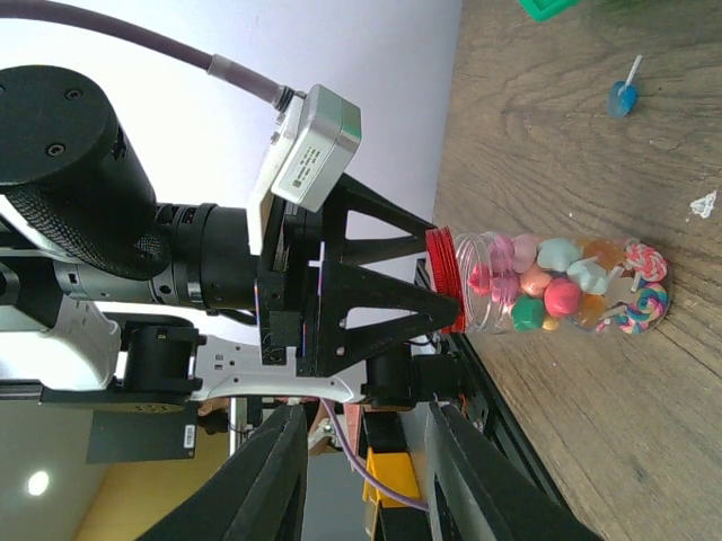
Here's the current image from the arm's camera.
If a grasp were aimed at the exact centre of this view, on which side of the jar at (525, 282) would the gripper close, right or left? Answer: left
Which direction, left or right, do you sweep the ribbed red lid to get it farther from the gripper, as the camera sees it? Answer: right
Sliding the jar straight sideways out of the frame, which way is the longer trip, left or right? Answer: left
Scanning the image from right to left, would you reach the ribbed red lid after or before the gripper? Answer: before
